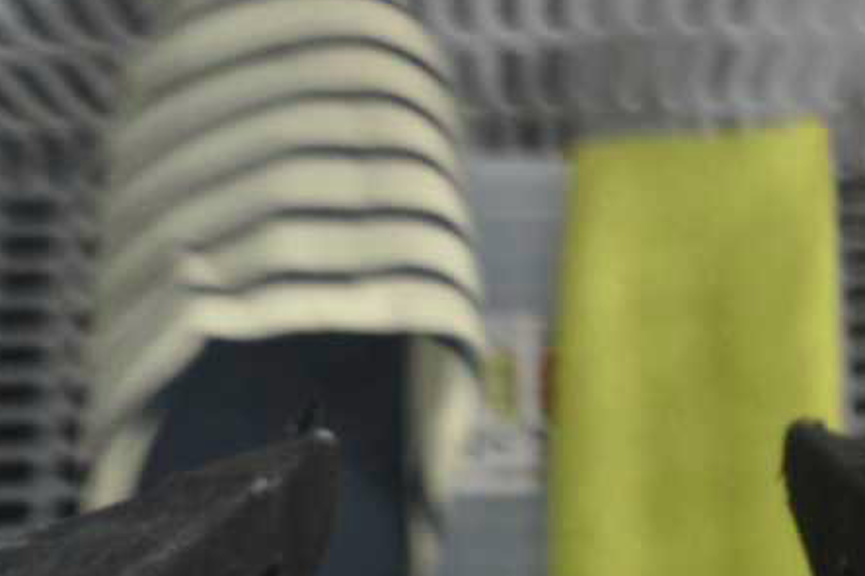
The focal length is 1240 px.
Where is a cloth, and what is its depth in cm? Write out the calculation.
Position in the image: (698, 388)
Edges: (548, 414), (844, 414)
Apparent size = 844 - 548 = 296 px
Physical size ~ 7.7 cm
Depth = focal length * physical size / apparent size = 1240 * 7.7 / 296 = 32.3 cm
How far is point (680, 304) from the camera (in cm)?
33.3
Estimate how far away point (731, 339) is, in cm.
32.8
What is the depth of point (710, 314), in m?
0.331
